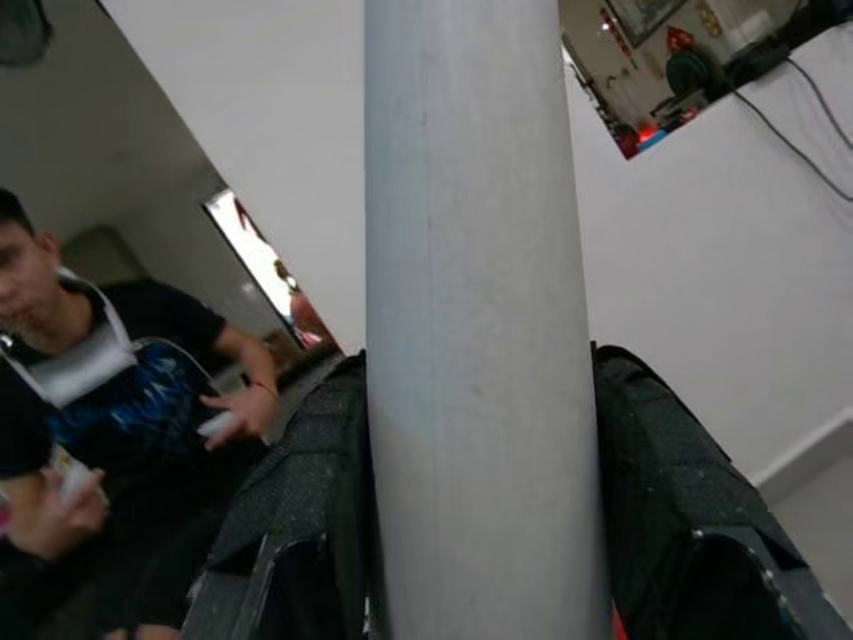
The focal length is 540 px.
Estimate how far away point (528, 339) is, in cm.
7.1
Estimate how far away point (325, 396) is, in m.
0.08
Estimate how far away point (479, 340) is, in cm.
7.0
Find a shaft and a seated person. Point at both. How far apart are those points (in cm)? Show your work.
Shaft: pixel (472, 334), depth: about 7.0 cm
Seated person: pixel (93, 388), depth: about 98.1 cm
Gap in the image plane: about 62.6 cm
Depth gap = 98.1 - 7.0 = 91.1 cm
Straight-line distance = sqrt(gap in the image plane^2 + depth gap^2) = sqrt(62.6^2 + 91.1^2) = 110.5 cm
